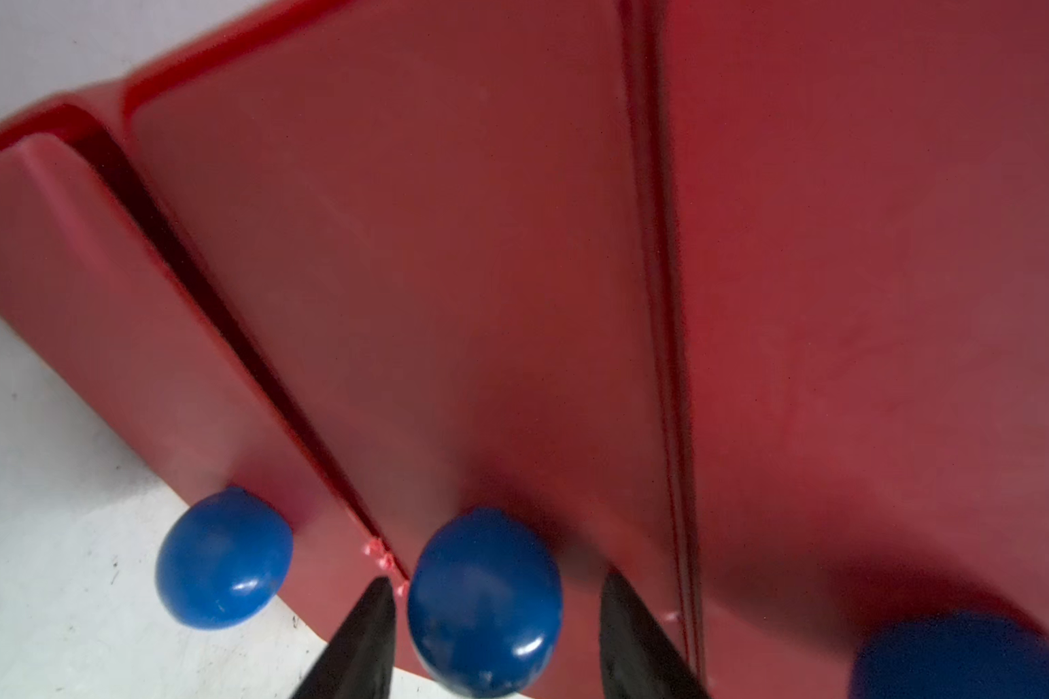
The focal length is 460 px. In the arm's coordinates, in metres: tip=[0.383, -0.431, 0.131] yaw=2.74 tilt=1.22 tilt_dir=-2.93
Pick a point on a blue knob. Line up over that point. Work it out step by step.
Blue knob: at (228, 544)
Where the gripper would land: (479, 591)
Offset right in the image ≈ -0.013 m
Offset up in the image ≈ 0.004 m
Image right, in the arm's axes = (cos(yaw), sin(yaw)) = (cos(2.74), sin(2.74)) = (-0.920, 0.391)
Image up, in the arm's axes = (-sin(yaw), cos(yaw)) = (-0.391, -0.920)
Move = offset right · image right + offset up · image up = -0.013 · (-0.920, 0.391) + 0.004 · (-0.391, -0.920) = (0.010, -0.009) m
Target = tip + move = (0.383, -0.431) + (0.010, -0.009) = (0.393, -0.440) m
Distance to move = √(0.010² + (-0.009)²) = 0.013 m
Lined up already (within 0.02 m)? 0.013 < 0.02, so yes
